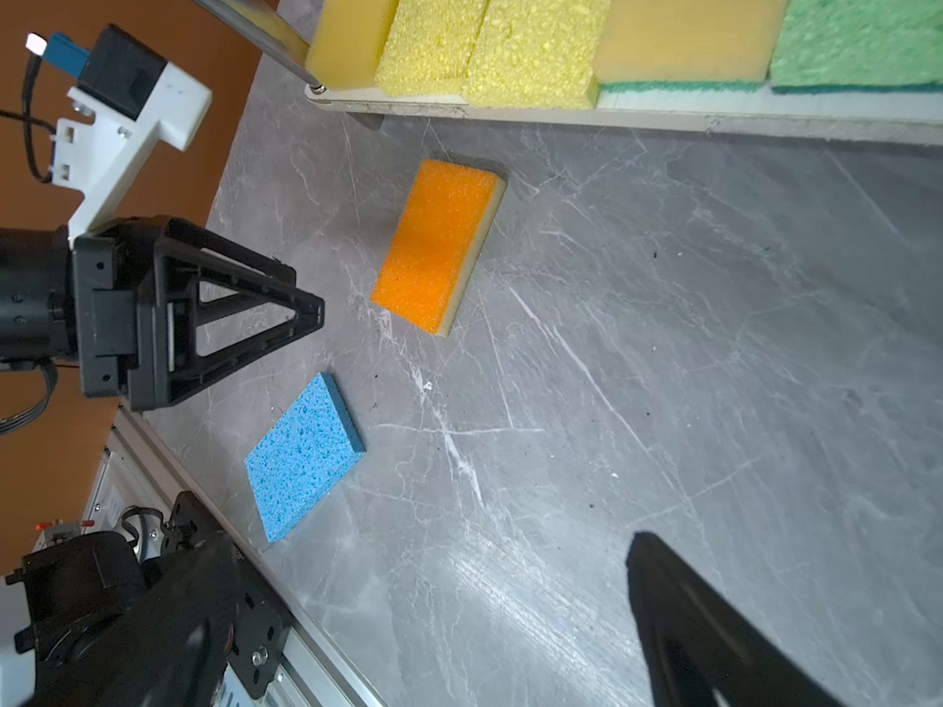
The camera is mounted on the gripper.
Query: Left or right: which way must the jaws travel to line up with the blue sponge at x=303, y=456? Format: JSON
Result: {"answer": "left"}
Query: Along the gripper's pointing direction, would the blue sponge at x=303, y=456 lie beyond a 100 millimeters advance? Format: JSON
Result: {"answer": true}
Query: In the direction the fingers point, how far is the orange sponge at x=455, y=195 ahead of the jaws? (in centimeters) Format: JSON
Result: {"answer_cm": 25.7}
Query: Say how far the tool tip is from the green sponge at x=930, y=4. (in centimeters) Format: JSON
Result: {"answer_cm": 22.4}
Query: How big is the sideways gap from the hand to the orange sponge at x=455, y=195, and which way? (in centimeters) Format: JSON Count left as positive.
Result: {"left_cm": -2.2}
